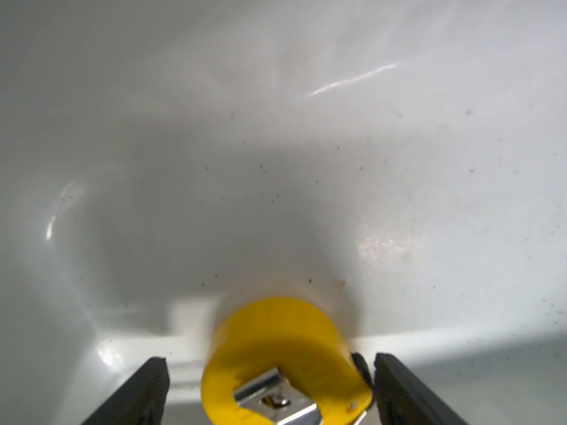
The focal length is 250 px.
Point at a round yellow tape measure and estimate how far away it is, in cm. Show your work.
Pixel: (281, 373)
Edge pixels: (208, 361), (352, 361)
Apparent span = 352 - 208 = 144 px
Actual span ≈ 5.0 cm
Distance from the camera = focal length × actual span / apparent span = 250 × 5.0 / 144 = 8.7 cm
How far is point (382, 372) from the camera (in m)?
0.085
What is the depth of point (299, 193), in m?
0.085
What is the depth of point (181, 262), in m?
0.095
